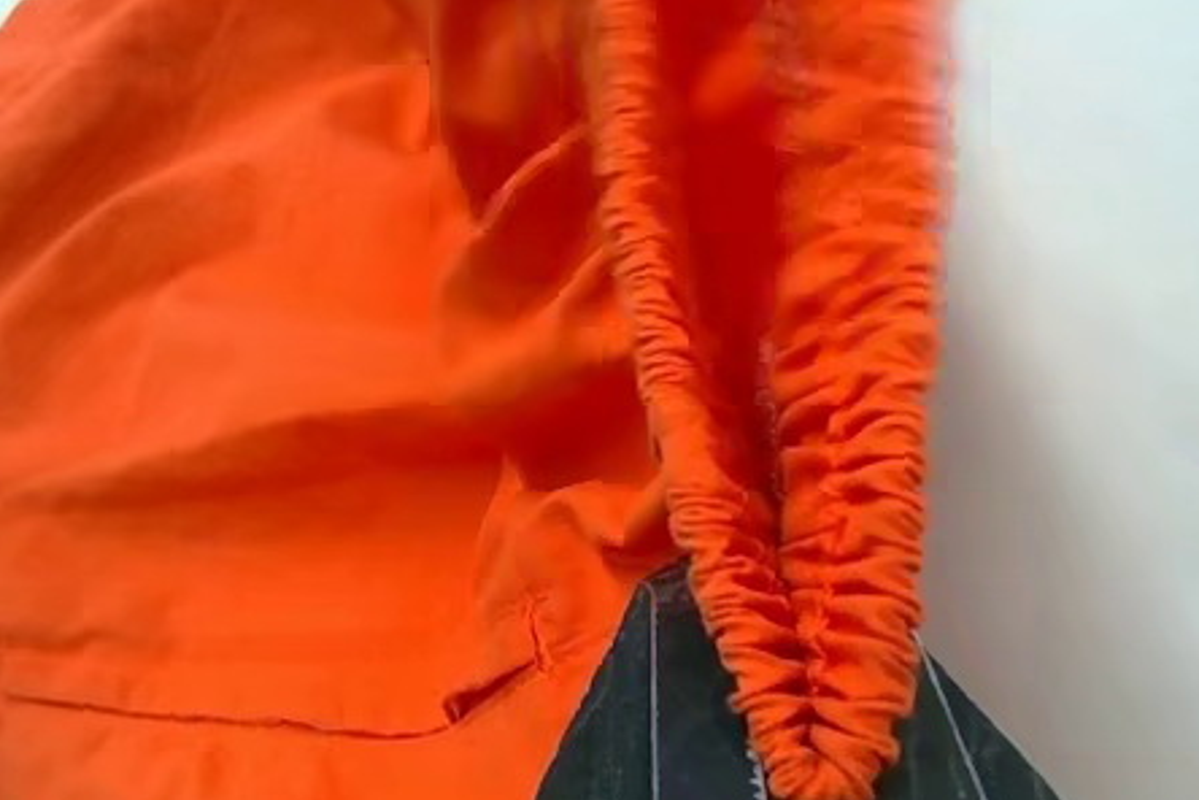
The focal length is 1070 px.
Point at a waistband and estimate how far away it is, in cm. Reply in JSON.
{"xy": [808, 674], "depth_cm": 6.8}
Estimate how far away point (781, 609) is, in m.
0.070
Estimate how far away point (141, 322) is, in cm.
19.8
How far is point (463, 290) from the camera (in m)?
0.156
